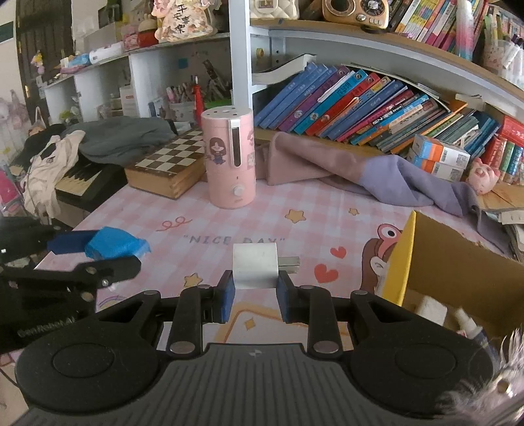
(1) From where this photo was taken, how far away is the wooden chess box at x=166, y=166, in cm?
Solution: The wooden chess box at x=166, y=166 appears at a camera distance of 46.3 centimetres.
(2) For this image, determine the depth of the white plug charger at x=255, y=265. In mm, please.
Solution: Measured from the camera, the white plug charger at x=255, y=265 is 138 millimetres away.
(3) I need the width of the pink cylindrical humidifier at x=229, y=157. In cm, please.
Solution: To grasp the pink cylindrical humidifier at x=229, y=157, the gripper must open about 7.8 centimetres.
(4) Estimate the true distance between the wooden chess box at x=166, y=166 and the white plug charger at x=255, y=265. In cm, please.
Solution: The vector from the wooden chess box at x=166, y=166 to the white plug charger at x=255, y=265 has a length of 39.2 centimetres.
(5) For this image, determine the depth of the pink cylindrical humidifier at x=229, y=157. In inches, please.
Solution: Along the camera's viewing axis, the pink cylindrical humidifier at x=229, y=157 is 14.5 inches out.
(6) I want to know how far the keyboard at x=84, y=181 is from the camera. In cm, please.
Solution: In this image, the depth of the keyboard at x=84, y=181 is roughly 51.4 centimetres.
